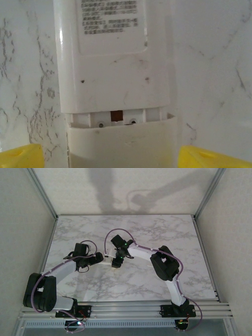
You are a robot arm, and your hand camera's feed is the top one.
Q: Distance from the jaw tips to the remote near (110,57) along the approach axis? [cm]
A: 1.6 centimetres
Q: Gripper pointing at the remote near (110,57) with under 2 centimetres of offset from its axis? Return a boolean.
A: false
